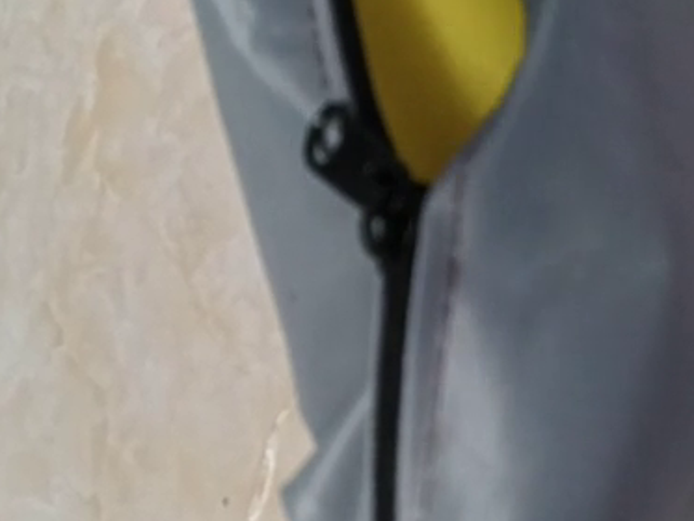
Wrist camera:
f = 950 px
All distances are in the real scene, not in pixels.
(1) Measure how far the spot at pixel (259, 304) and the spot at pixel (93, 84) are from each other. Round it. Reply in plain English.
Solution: distance from the spot at pixel (259, 304) to the spot at pixel (93, 84) is roughly 11 centimetres
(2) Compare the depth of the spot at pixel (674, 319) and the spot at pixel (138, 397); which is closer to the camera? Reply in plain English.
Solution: Looking at the spot at pixel (674, 319) and the spot at pixel (138, 397), the camera sits closer to the spot at pixel (674, 319).
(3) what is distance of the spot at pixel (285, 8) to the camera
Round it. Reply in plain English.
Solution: Judging by eye, the spot at pixel (285, 8) is 11 centimetres from the camera.
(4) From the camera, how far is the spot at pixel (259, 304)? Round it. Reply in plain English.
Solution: In camera coordinates, the spot at pixel (259, 304) has a depth of 25 centimetres.
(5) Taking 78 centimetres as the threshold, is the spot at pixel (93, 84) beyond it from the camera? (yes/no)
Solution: No.
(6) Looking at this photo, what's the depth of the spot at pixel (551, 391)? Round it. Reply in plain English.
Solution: The estimated depth of the spot at pixel (551, 391) from the camera is 8 centimetres.
